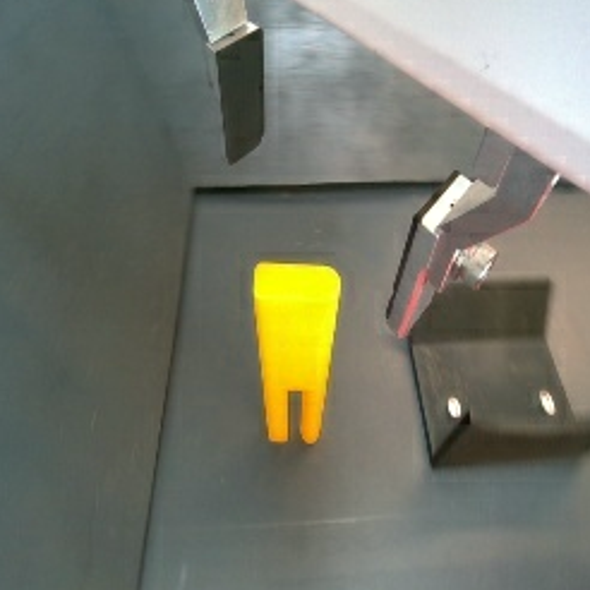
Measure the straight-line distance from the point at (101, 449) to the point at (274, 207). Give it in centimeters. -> approx. 23.8 cm
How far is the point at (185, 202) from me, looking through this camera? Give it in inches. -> approx. 15.1 in
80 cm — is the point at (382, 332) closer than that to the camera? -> yep
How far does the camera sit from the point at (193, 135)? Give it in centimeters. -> approx. 39.2 cm
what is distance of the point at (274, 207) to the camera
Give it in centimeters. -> approx. 40.1 cm
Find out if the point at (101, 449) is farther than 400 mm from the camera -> nope
